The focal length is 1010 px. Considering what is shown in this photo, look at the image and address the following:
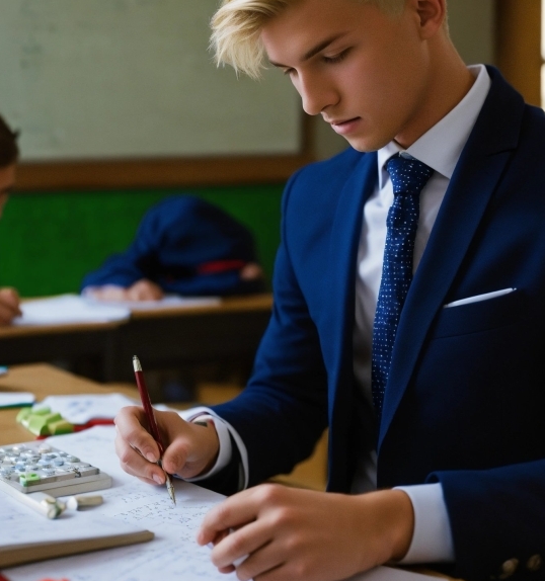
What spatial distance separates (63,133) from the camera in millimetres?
4274

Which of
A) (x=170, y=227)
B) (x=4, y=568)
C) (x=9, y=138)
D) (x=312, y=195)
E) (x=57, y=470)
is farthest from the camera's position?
(x=170, y=227)

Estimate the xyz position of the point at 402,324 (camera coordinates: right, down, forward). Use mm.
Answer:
(158, 41, 1215)

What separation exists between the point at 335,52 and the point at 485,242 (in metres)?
0.29

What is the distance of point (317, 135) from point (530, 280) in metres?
3.73

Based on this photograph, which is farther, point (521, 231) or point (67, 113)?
point (67, 113)

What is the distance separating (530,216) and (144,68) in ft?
11.3

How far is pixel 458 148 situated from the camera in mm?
1294

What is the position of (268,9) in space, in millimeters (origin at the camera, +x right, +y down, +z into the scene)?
(-4, -325, 1158)

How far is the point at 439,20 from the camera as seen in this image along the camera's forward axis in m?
1.26

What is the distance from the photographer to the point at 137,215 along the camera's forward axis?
448cm

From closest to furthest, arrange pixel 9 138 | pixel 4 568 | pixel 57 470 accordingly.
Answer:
1. pixel 4 568
2. pixel 57 470
3. pixel 9 138

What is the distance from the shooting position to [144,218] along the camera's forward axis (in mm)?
4145

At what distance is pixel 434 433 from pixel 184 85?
3.52 meters

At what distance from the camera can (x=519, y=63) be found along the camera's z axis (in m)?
5.13

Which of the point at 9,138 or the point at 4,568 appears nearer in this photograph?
the point at 4,568

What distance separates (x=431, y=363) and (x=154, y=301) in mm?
2297

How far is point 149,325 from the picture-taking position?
10.5 feet

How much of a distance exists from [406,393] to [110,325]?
1.87 metres

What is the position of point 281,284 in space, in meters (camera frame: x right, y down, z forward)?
(0.01, -0.01, 1.51)

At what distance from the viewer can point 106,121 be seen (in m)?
4.35

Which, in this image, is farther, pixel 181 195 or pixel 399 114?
pixel 181 195

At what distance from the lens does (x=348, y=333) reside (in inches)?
51.8
